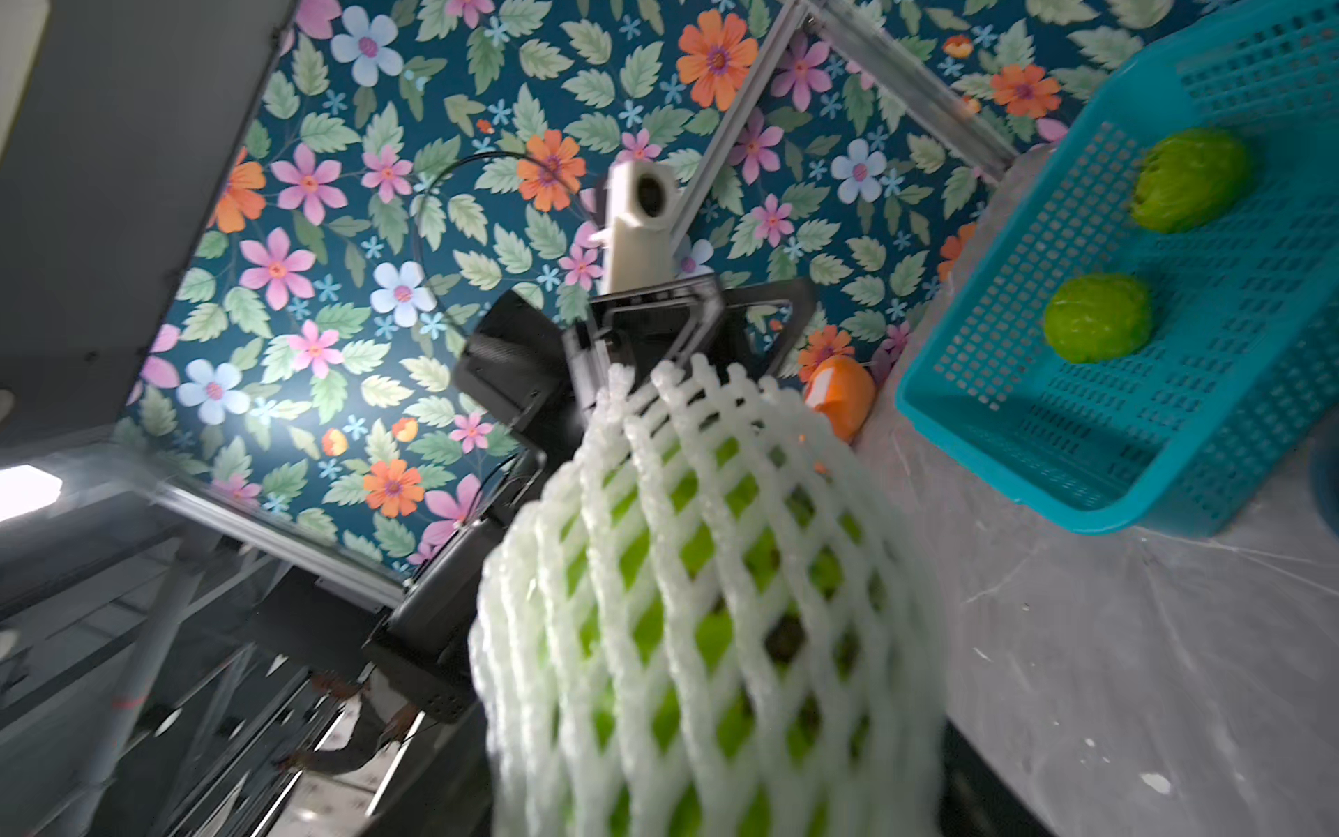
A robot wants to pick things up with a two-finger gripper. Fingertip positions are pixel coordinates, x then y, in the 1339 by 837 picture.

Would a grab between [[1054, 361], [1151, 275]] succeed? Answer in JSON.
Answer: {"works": true}

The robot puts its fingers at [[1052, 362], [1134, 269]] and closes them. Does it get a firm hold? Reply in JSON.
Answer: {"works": true}

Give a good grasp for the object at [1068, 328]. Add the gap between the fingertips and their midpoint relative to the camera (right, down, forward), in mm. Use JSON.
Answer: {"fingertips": [[1052, 361], [1153, 274]], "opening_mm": 90, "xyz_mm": [348, -70, 399]}

